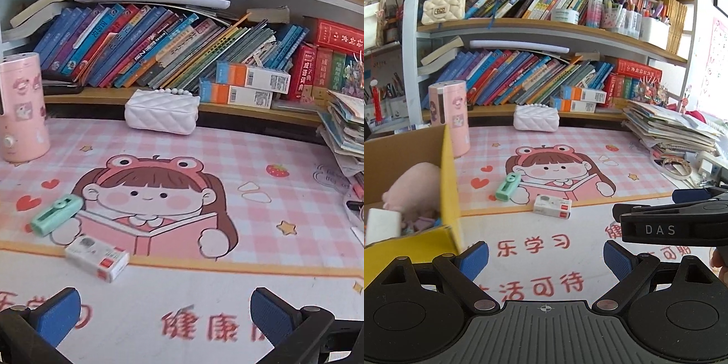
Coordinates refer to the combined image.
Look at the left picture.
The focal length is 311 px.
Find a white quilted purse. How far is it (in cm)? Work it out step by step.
Location: (161, 111)
Endpoints: (125, 104), (198, 114)
Apparent size = √((198 - 125)² + (114 - 104)²) = 74 px
True size ≈ 12.5 cm
Depth = focal length × true size / apparent size = 311 × 12.5 / 74 = 52.5 cm
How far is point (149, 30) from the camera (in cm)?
55.2
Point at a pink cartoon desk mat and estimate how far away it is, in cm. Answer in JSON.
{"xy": [279, 208], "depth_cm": 37.9}
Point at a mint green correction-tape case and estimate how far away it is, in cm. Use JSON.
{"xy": [57, 214], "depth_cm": 33.1}
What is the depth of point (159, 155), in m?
0.476
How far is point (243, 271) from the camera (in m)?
0.296
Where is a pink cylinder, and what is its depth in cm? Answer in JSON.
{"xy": [20, 109], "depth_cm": 40.0}
